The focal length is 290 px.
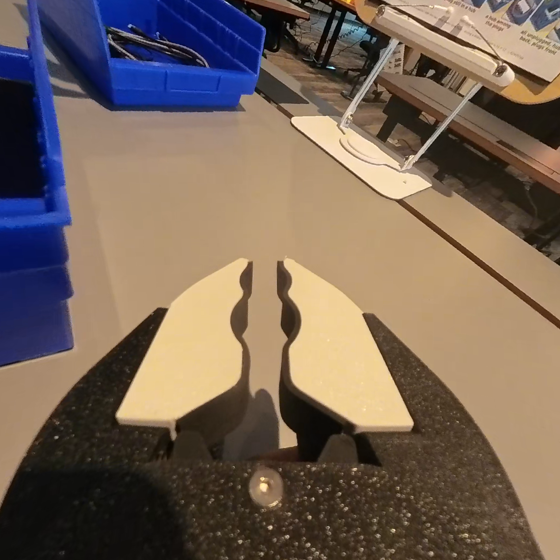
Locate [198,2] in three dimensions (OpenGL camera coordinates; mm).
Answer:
(-124, 422, -443)

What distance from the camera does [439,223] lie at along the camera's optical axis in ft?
1.407

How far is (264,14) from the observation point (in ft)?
7.604

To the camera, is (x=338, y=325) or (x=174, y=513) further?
(x=338, y=325)

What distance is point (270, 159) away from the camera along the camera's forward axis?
38.2 cm

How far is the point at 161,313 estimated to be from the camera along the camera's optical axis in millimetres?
89

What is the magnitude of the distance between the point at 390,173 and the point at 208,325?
47.4cm

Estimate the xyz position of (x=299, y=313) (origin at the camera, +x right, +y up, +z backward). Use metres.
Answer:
(0.006, -0.010, -0.092)

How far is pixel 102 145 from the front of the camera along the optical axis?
285 millimetres

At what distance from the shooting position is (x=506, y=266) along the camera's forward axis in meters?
0.410

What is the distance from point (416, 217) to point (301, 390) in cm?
42.5

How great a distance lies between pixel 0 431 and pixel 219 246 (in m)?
0.175

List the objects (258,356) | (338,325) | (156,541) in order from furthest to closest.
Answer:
(258,356), (338,325), (156,541)

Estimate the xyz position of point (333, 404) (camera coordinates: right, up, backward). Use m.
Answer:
(0.012, -0.028, -0.066)

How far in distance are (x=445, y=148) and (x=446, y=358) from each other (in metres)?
1.954

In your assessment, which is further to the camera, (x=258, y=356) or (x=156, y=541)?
(x=258, y=356)

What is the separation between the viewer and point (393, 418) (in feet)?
0.211

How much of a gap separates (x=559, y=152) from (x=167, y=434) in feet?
7.841

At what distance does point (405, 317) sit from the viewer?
0.275 metres

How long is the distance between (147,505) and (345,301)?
0.074 m

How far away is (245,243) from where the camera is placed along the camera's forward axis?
265 millimetres

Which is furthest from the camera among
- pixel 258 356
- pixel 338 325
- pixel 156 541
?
pixel 258 356

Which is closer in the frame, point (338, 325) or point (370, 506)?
point (370, 506)
